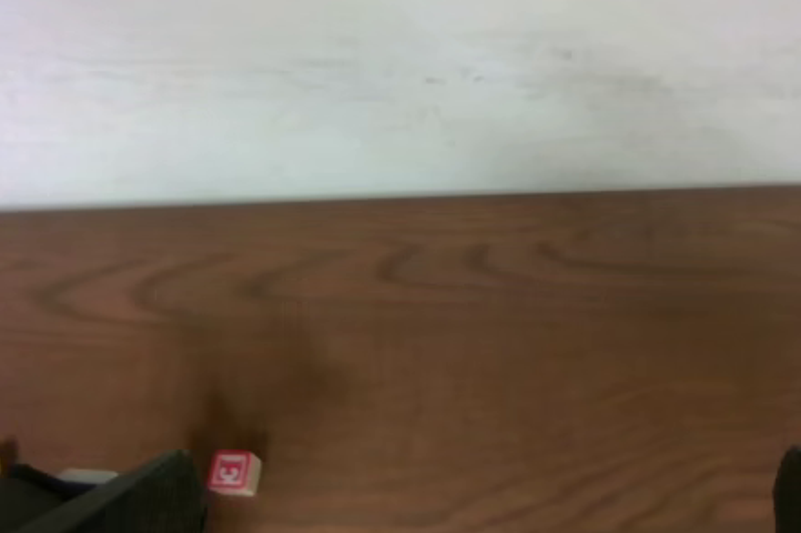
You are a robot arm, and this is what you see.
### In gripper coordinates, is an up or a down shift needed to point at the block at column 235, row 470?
down

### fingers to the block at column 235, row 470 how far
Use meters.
0.444 m

